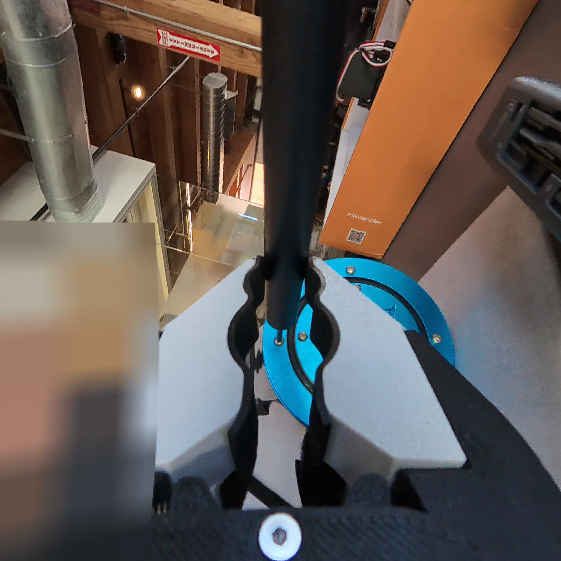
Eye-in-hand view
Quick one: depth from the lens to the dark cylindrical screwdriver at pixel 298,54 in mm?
approximately 73 mm

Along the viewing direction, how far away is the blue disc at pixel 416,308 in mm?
approximately 229 mm

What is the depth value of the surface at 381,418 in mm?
approximately 70 mm

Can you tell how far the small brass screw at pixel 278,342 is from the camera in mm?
approximately 220 mm

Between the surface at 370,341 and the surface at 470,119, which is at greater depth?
the surface at 470,119

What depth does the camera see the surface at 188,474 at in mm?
approximately 63 mm

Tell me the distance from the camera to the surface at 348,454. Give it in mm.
approximately 68 mm

